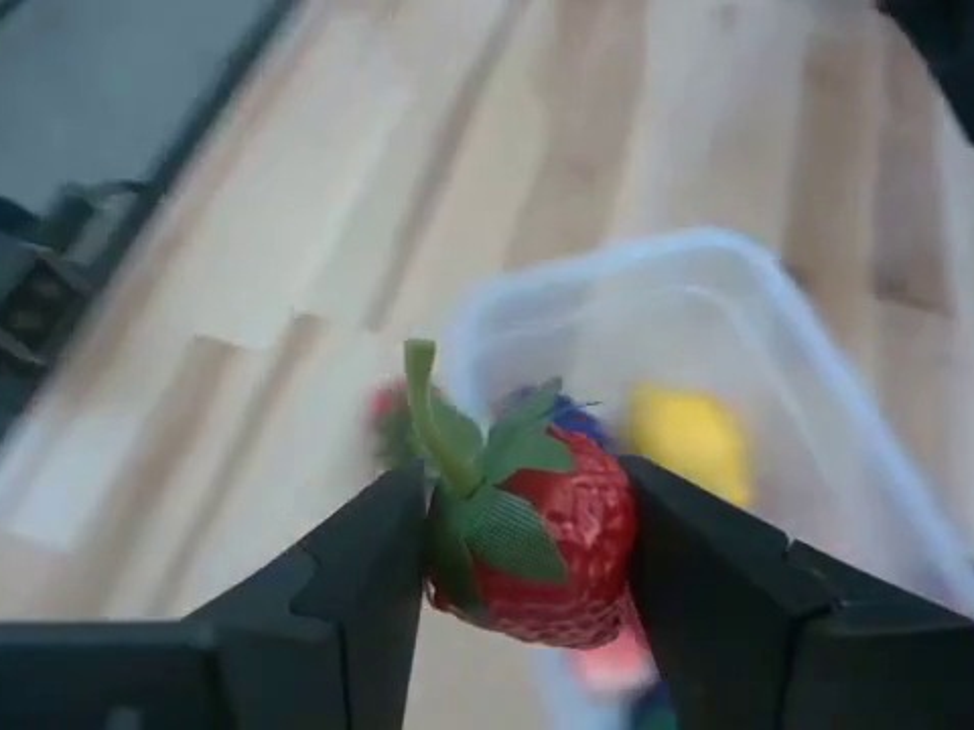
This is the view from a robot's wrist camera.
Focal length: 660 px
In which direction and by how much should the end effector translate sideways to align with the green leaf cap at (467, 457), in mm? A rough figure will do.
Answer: 9 mm to the left
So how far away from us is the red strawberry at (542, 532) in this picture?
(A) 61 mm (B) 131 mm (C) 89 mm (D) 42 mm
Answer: C
